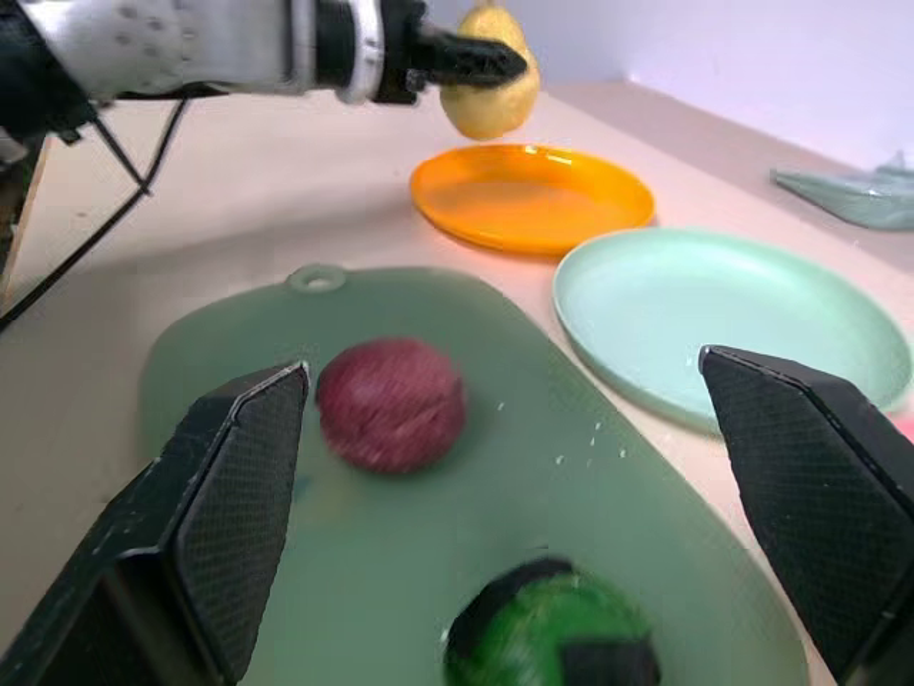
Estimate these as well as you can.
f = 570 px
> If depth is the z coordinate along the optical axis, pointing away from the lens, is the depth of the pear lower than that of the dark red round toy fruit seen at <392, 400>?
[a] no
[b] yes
a
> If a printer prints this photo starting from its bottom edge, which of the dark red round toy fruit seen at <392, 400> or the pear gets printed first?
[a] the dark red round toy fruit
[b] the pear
a
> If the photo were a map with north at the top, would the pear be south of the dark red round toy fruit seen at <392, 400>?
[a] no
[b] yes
a
